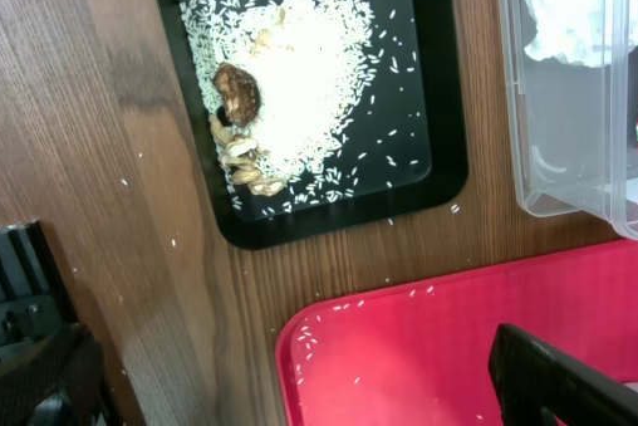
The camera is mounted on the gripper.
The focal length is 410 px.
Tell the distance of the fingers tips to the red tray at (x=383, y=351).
0.315 metres.
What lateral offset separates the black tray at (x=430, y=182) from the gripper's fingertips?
Right: 0.111 metres.
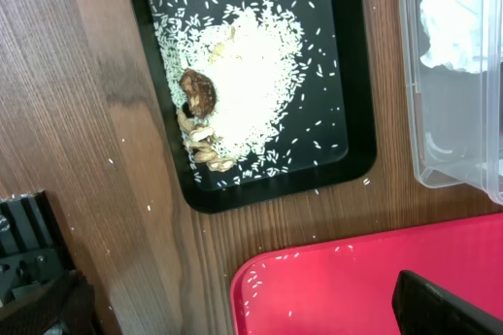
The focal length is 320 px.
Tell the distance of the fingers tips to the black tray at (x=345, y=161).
0.272 metres.
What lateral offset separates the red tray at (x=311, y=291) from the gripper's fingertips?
Right: 0.082 metres.
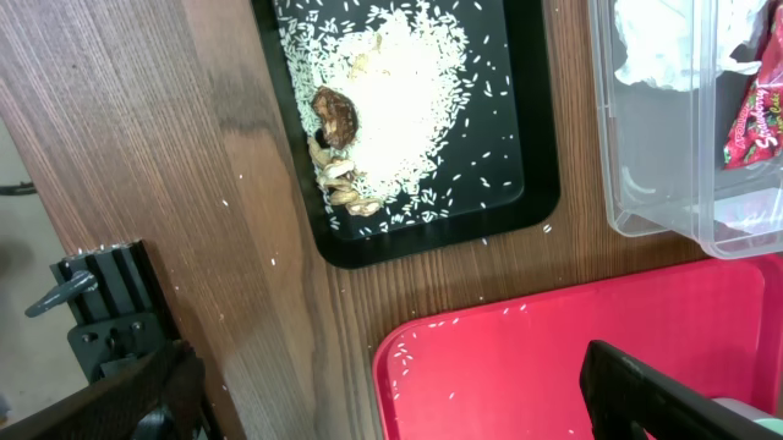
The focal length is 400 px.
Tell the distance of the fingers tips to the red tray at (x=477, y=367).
0.315 metres.
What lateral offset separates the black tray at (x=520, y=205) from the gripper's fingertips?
Right: 0.109 metres.
